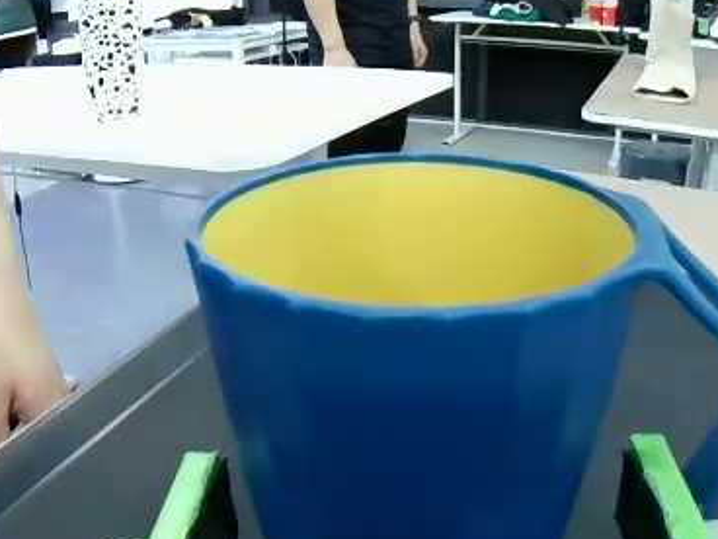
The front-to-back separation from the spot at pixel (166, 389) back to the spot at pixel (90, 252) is 2.39 metres.
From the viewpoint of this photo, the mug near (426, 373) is 0.09 metres away.
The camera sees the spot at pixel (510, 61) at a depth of 4.13 metres.
